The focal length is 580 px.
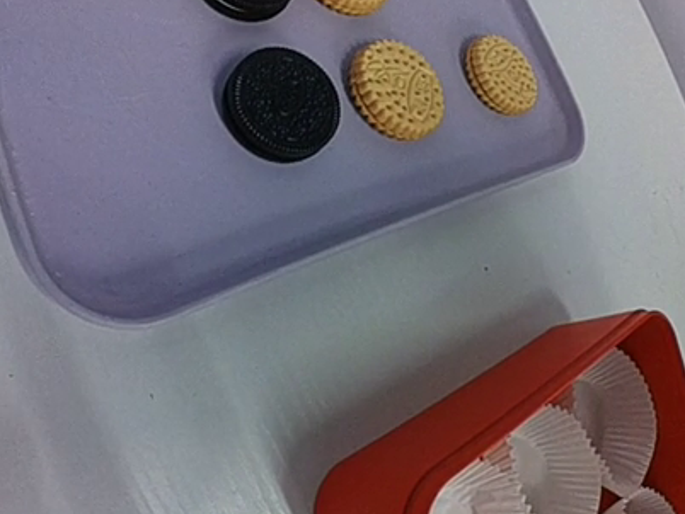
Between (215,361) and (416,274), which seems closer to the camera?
(215,361)

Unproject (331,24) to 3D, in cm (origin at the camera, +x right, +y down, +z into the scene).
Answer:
(-0.7, -10.6, 25.1)

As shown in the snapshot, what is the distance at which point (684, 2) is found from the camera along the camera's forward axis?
474mm

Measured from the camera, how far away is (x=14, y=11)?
0.176 metres

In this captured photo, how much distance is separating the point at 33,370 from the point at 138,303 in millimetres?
41

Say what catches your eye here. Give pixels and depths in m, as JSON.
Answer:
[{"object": "lilac tray", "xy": [82, 155], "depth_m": 0.181}]

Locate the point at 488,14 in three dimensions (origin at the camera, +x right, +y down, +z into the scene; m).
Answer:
(0.084, -0.147, 0.321)

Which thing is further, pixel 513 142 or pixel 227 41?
pixel 513 142

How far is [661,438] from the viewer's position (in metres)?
0.270

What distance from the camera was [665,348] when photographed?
25.5 centimetres

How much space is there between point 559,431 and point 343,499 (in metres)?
0.105

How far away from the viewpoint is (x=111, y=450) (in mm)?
164

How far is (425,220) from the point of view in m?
0.256

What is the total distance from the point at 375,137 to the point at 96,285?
0.438 feet

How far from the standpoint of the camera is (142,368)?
6.96 inches

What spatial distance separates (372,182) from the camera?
24.2 cm

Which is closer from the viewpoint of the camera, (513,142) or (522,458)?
(522,458)

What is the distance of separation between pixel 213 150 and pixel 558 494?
0.207 metres
